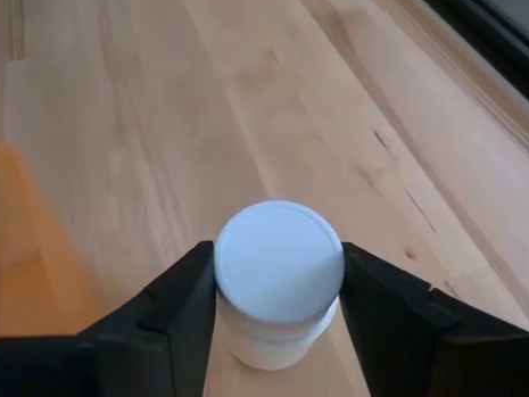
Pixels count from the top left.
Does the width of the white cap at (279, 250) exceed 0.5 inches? Yes.
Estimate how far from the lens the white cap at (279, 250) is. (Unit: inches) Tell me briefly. Close to 3.8 inches.
